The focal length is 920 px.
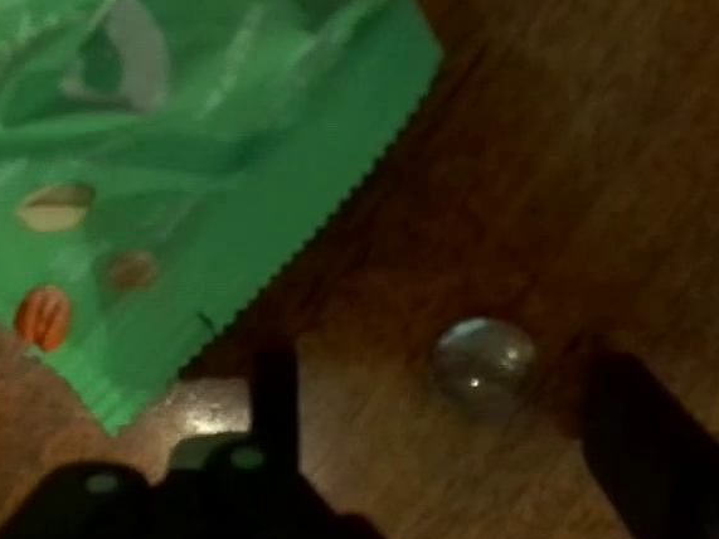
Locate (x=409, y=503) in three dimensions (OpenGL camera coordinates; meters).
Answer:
(0.009, -0.045, -0.176)

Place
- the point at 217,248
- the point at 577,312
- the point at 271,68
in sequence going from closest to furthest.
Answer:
1. the point at 271,68
2. the point at 217,248
3. the point at 577,312

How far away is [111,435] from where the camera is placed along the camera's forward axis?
0.158 meters

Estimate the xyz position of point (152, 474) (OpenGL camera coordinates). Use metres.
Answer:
(-0.038, -0.038, -0.167)

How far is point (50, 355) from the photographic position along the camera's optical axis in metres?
0.155

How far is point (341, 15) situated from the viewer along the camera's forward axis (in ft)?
0.417

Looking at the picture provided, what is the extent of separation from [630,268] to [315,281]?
56mm

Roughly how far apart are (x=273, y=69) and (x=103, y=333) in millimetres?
58

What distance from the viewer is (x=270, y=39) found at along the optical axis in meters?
0.124

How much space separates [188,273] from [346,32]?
4.8 centimetres

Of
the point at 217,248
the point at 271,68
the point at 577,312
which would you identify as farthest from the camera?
the point at 577,312

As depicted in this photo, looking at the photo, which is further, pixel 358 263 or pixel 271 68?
pixel 358 263

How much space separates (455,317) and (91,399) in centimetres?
6.6

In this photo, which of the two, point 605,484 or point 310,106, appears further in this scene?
point 605,484

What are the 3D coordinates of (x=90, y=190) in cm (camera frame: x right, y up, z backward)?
(-4.1, 1.2, -13.8)

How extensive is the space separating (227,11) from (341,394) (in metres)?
0.073

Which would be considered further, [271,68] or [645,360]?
[645,360]

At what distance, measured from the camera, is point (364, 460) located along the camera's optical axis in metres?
0.172

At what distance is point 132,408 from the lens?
0.157 m

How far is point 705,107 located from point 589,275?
3.4cm

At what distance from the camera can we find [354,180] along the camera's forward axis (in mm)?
138

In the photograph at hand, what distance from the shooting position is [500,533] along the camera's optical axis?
18.0 cm

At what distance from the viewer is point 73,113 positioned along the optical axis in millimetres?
118
